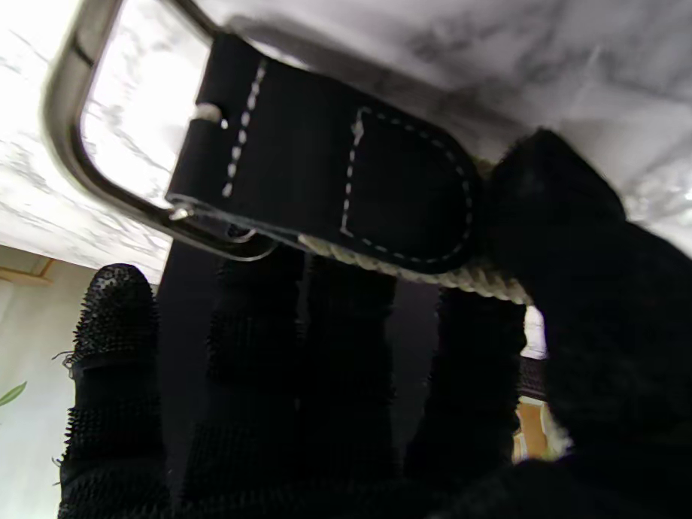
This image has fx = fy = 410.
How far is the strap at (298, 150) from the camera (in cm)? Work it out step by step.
Real size ≈ 5.7 cm
Opposite edges: (199, 118), (476, 208)
Size in the image = √((476 - 199)² + (208 - 118)²) = 291 px
Depth = focal length × real size / size in the image = 410 × 5.7 / 291 = 8.0 cm
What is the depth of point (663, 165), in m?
0.088
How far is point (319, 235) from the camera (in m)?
0.074
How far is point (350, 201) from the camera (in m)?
0.077
